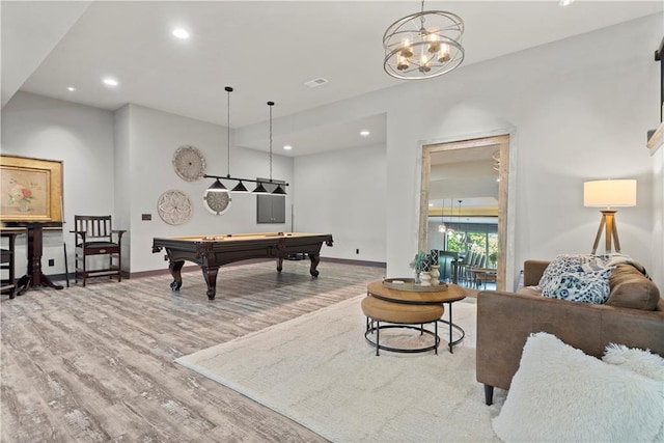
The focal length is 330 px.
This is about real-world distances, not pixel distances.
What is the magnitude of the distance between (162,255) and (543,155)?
6.44 meters

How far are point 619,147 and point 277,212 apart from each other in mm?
6940

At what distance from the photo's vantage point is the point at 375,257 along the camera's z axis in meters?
7.66

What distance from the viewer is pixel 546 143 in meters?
3.92

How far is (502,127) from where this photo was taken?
423cm

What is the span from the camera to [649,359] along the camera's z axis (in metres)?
1.40

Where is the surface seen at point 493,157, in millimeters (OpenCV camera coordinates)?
(2119, -845, 4328)

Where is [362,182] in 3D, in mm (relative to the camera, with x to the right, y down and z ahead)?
(731, -942, 7871)

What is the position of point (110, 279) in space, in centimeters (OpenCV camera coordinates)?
(-387, 102, 576)

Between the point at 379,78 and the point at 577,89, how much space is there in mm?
2492

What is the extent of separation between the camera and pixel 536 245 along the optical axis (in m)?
3.92

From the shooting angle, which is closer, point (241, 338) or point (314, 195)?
point (241, 338)

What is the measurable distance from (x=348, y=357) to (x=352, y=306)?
1525mm

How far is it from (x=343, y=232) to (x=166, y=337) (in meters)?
5.55

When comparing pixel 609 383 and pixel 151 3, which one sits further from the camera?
pixel 151 3

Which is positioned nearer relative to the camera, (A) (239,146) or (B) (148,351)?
(B) (148,351)

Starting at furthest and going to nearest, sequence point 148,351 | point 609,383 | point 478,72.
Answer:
point 478,72, point 148,351, point 609,383

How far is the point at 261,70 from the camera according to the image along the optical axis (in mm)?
4672

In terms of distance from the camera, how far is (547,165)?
390 cm

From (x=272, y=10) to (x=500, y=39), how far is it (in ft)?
8.66

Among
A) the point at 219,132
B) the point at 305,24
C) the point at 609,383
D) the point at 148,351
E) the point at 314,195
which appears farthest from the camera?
the point at 314,195

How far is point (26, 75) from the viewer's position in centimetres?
382

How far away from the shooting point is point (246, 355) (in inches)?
104
